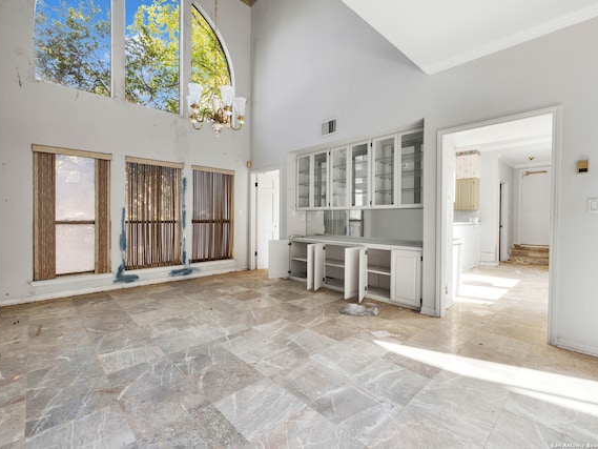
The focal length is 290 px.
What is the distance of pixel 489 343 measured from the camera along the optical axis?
2.75 meters

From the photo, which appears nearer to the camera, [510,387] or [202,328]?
[510,387]

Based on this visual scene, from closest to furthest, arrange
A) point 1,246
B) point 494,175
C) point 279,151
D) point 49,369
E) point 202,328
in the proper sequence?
1. point 49,369
2. point 202,328
3. point 1,246
4. point 279,151
5. point 494,175

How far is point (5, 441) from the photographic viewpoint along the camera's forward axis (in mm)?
1565

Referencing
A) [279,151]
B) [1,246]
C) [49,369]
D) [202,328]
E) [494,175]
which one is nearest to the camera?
[49,369]

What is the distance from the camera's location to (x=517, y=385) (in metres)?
2.04

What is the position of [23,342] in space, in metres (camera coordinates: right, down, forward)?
(-2.64, 1.13, 2.81)

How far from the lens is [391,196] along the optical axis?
13.7ft

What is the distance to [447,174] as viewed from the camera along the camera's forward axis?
11.4ft

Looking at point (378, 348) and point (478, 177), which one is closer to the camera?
point (378, 348)

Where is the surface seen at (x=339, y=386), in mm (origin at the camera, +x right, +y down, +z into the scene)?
(298, 1159, 2041)

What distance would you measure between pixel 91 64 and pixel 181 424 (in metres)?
5.45

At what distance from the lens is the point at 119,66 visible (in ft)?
15.8

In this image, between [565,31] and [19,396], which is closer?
[19,396]

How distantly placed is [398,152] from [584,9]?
6.91 feet

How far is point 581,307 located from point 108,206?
20.1 feet

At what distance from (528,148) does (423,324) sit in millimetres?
5583

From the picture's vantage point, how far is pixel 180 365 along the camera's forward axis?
2.36 metres

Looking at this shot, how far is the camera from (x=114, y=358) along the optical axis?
2.49 metres

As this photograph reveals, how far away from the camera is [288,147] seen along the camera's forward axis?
548 cm

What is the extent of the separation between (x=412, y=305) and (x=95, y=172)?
16.9 ft

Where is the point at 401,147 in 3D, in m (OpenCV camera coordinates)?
(1.48, -1.10, 4.06)

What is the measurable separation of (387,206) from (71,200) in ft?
15.7
